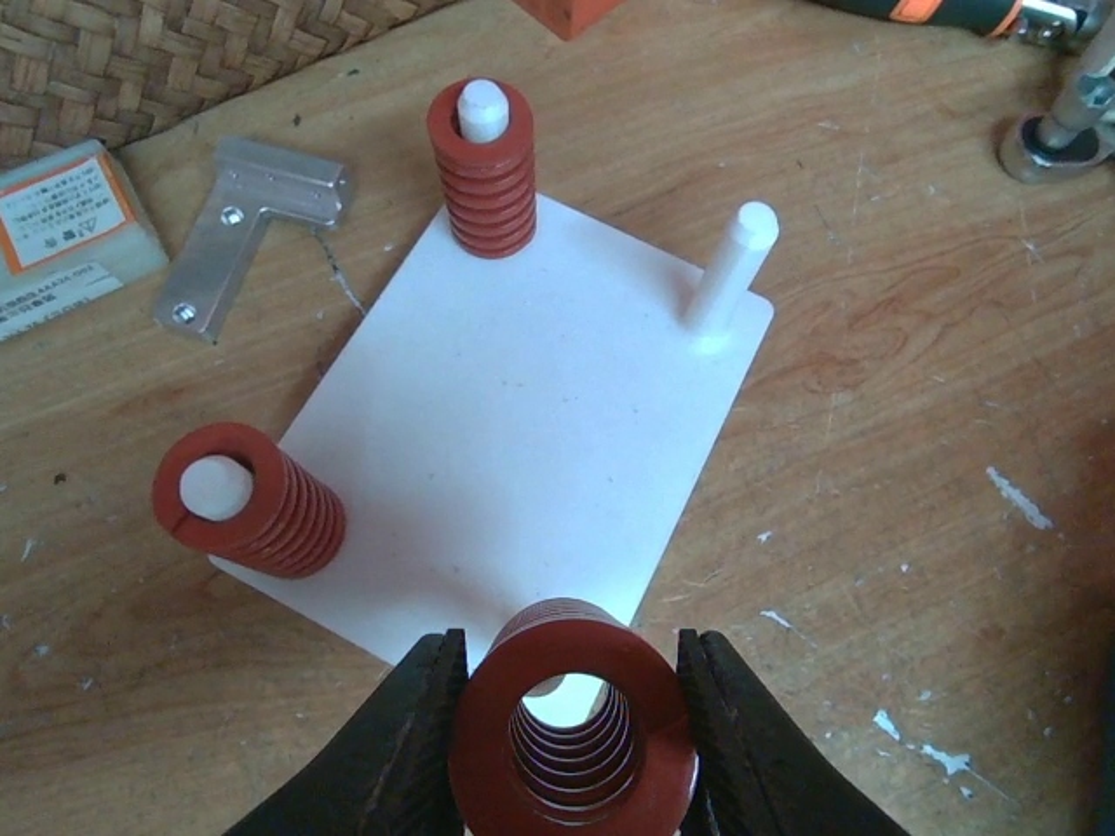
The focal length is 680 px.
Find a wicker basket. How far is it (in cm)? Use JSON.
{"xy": [114, 70], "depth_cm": 22.2}
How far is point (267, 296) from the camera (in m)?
0.24
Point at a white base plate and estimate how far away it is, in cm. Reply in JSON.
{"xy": [513, 425], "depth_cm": 21.4}
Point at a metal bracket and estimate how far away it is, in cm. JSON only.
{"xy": [265, 182], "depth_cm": 23.8}
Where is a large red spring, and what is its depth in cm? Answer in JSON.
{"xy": [288, 526], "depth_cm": 16.4}
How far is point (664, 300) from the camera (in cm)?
23.0
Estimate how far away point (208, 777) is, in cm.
19.2
